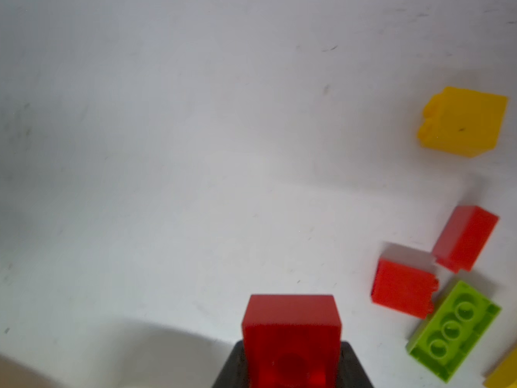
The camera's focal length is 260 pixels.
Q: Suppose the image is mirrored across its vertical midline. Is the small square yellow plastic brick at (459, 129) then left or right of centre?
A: left
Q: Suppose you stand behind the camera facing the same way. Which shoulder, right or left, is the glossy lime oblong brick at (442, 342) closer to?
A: right
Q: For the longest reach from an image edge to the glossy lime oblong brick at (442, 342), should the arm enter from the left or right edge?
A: left
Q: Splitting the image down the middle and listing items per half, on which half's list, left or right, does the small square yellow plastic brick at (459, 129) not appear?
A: left
